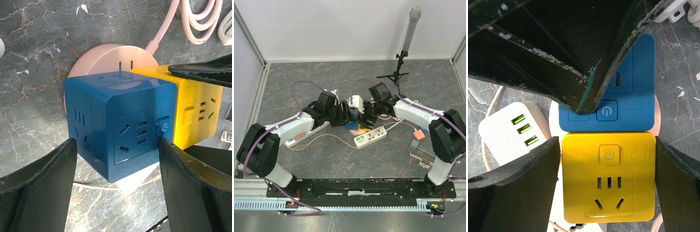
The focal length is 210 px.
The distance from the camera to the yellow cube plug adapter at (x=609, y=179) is 0.130 m.
